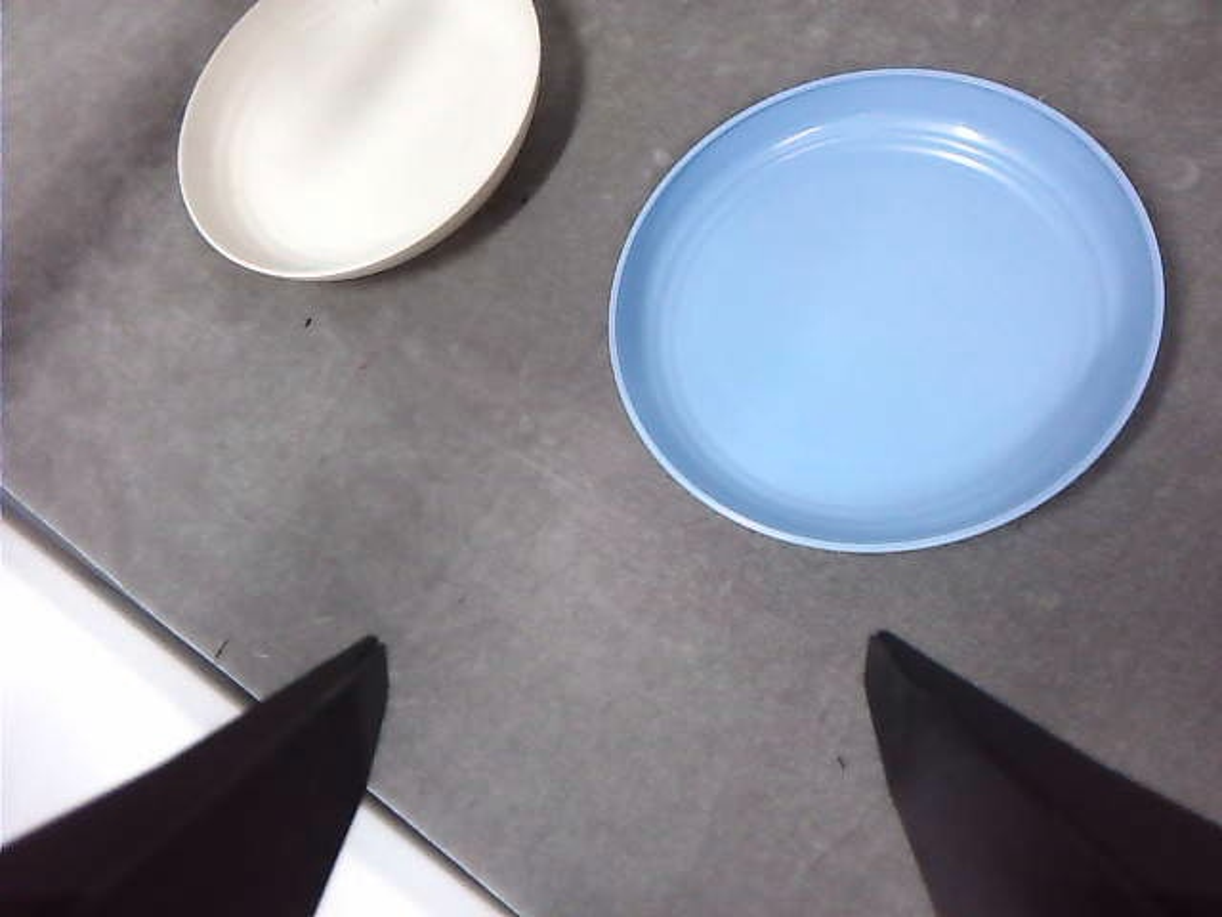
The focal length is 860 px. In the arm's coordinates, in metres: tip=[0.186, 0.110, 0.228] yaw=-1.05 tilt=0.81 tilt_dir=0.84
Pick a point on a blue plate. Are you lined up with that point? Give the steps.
Blue plate: at (888, 308)
Going straight down, the gripper lands at: (803, 751)
Gap right in the picture ~ 0.046 m
Gap up in the picture ~ 0.166 m
Picture right, in the arm's axes = (cos(yaw), sin(yaw)) = (cos(-1.05), sin(-1.05)) = (0.498, -0.867)
Picture up, in the arm's axes = (-sin(yaw), cos(yaw)) = (0.867, 0.498)
Move = gap right * picture right + gap up * picture up = 0.046 * (0.498, -0.867) + 0.166 * (0.867, 0.498) = (0.167, 0.043) m
Target = tip + move = (0.186, 0.110) + (0.167, 0.043) = (0.353, 0.153) m
Distance to move = sqrt(0.167**2 + 0.043**2) = 0.172 m
Lined up (within 0.02 m)? 0.172 >= 0.02, so no
